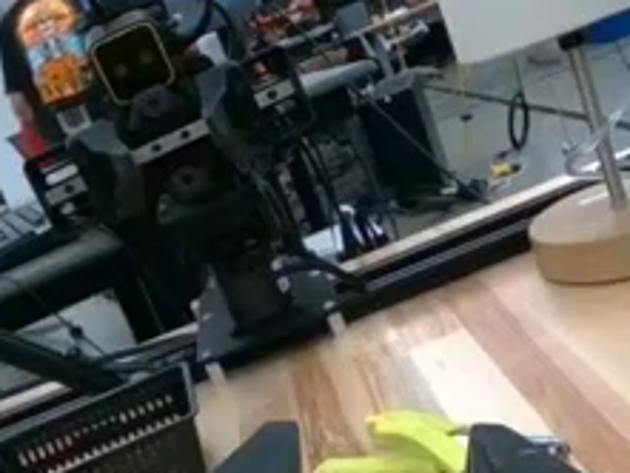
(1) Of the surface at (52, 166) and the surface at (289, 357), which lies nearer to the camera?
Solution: surface at (52, 166)
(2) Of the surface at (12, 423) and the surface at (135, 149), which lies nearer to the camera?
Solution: surface at (135, 149)
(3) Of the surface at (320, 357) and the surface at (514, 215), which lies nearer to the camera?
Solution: surface at (320, 357)
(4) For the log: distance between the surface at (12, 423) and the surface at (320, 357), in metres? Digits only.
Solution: 0.303
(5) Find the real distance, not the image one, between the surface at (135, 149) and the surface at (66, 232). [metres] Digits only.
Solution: 0.817
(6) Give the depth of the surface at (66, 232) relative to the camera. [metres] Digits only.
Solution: 1.373
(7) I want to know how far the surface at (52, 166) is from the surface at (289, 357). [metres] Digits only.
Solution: 0.243
